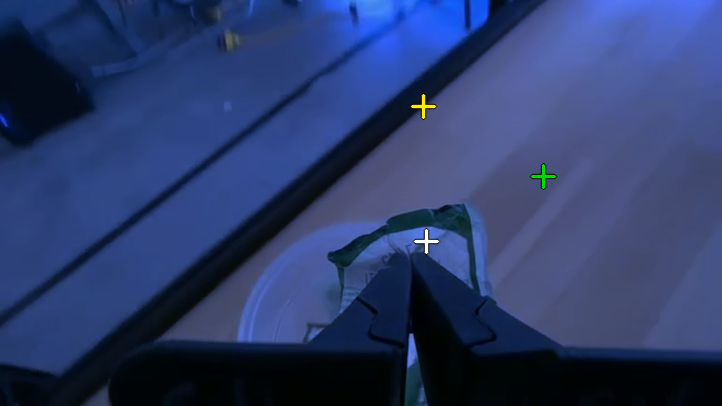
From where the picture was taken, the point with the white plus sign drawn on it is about 11.5 cm away.
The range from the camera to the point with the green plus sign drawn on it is 29.1 cm.
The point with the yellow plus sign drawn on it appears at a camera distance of 36.2 cm.
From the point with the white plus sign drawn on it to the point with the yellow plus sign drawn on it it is 27.4 cm.
